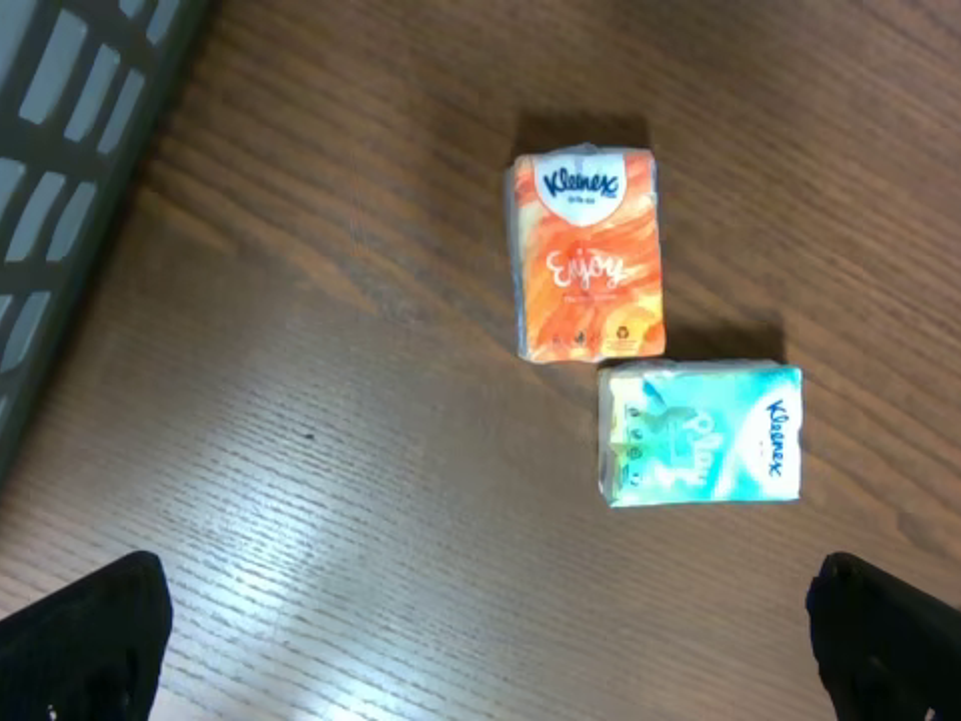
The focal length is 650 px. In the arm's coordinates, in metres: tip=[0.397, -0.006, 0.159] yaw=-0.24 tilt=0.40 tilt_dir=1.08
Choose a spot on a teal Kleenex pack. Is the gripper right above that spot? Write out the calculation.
Teal Kleenex pack: at (699, 433)
Spot straight below the gripper: (436, 418)
Error right in the picture ≈ 0.095 m
Error up in the picture ≈ 0.000 m
Picture right, in the arm's axes = (cos(yaw), sin(yaw)) = (cos(-0.24), sin(-0.24)) = (0.971, -0.238)
Picture up, in the arm's axes = (-sin(yaw), cos(yaw)) = (0.238, 0.971)
Move = error right × picture right + error up × picture up = 0.095 × (0.971, -0.238) + 0.000 × (0.238, 0.971) = (0.092, -0.023) m
Target = tip + move = (0.397, -0.006) + (0.092, -0.023) = (0.489, -0.029) m
Length of the move = √(0.092² + (-0.023)²) = 0.095 m
Lined up (within 0.02 m)? 0.095 ≥ 0.02, so no
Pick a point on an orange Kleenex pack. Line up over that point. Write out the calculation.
Orange Kleenex pack: at (585, 255)
Spot straight below the gripper: (436, 418)
Error right in the picture ≈ 0.051 m
Error up in the picture ≈ 0.063 m
Picture right, in the arm's axes = (cos(yaw), sin(yaw)) = (cos(-0.24), sin(-0.24)) = (0.971, -0.238)
Picture up, in the arm's axes = (-sin(yaw), cos(yaw)) = (0.238, 0.971)
Move = error right × picture right + error up × picture up = 0.051 × (0.971, -0.238) + 0.063 × (0.238, 0.971) = (0.065, 0.049) m
Target = tip + move = (0.397, -0.006) + (0.065, 0.049) = (0.462, 0.043) m
Length of the move = √(0.065² + 0.049²) = 0.081 m
Lined up to begin with (within 0.02 m)? 0.081 ≥ 0.02, so no
